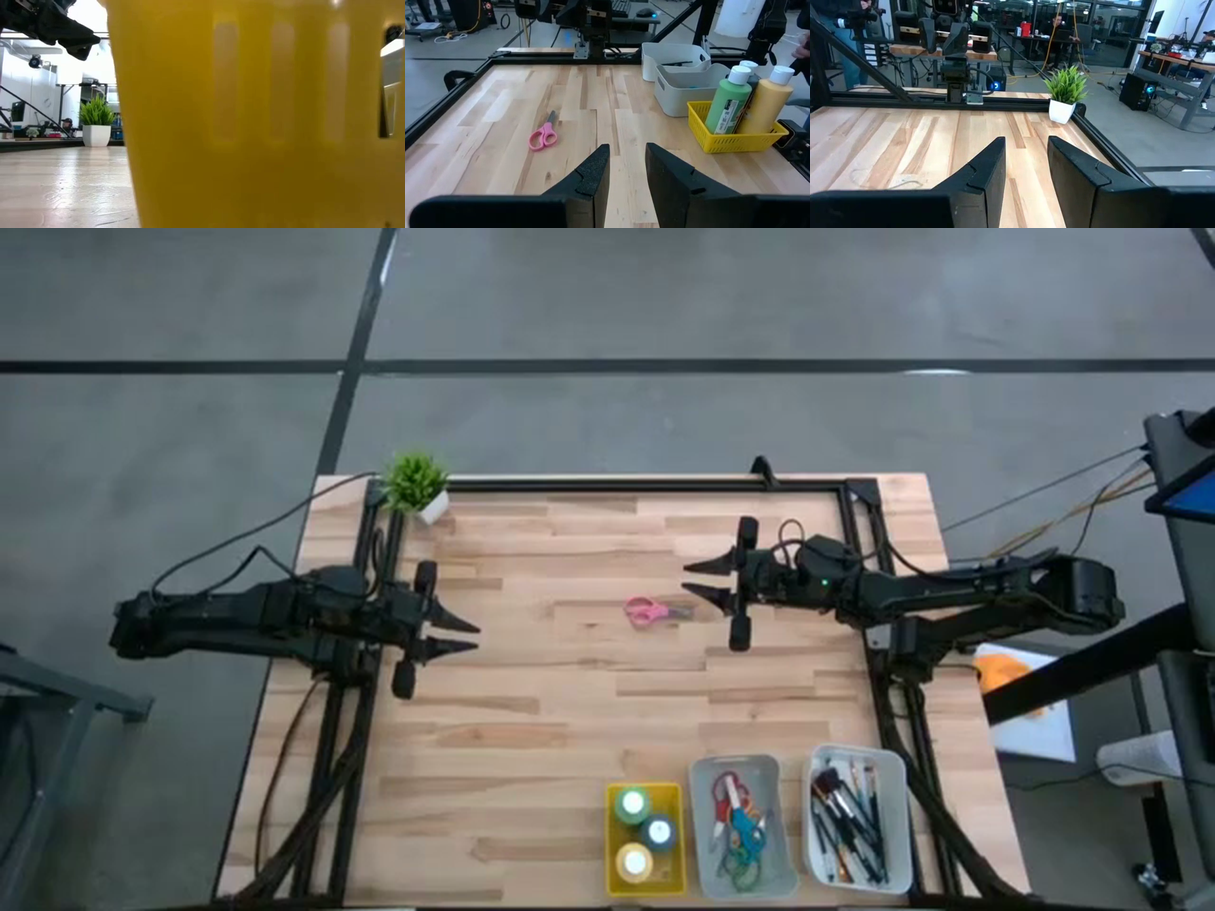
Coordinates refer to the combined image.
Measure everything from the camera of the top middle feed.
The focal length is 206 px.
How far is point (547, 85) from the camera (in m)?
0.61
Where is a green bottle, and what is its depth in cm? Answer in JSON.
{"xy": [728, 100], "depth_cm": 33.3}
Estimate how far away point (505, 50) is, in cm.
79.8
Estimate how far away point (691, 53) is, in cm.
69.5
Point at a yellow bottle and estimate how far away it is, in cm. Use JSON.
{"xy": [765, 103], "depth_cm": 34.4}
